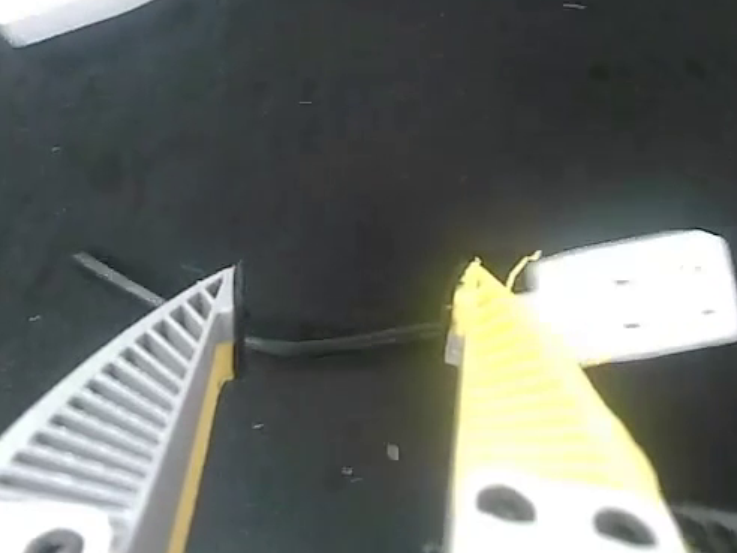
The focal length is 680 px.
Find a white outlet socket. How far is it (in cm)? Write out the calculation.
Pixel: (638, 298)
Endpoints: (622, 242), (644, 357)
Size in the image = sqrt((644 - 622)^2 + (357 - 242)^2) = 117 px
Actual size ≈ 3.1 cm
Depth = focal length * actual size / size in the image = 680 * 3.1 / 117 = 18.0 cm
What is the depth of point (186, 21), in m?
0.212
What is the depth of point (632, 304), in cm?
18.5
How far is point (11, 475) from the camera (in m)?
0.079
